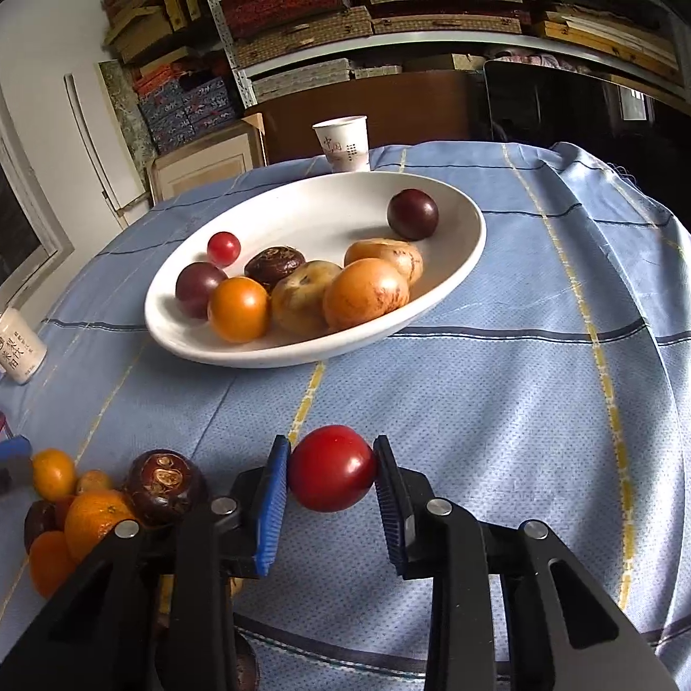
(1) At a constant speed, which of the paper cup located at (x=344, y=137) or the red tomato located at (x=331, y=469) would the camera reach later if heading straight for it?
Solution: The paper cup
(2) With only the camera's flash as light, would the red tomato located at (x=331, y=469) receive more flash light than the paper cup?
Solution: Yes
